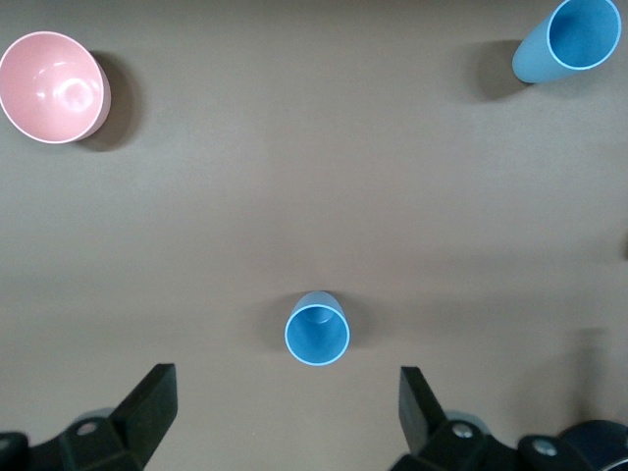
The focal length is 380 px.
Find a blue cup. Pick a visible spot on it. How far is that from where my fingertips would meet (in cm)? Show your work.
Where the fingertips would meet: pixel (291, 375), depth ≈ 16.4 cm
Blue cup: pixel (576, 38), depth ≈ 45.7 cm
Forward = object depth - fingertip depth = 45.7 - 16.4 = 29.3 cm
Right of the fingertips ≈ 32.7 cm
Down from the fingertips ≈ -30.1 cm
Total distance = √(forward² + right² + down²) = √(29.3² + 32.7² + (-30.1)²) = 53.2 cm
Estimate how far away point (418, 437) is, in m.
0.119
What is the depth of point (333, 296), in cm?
55.4
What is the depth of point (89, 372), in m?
0.586
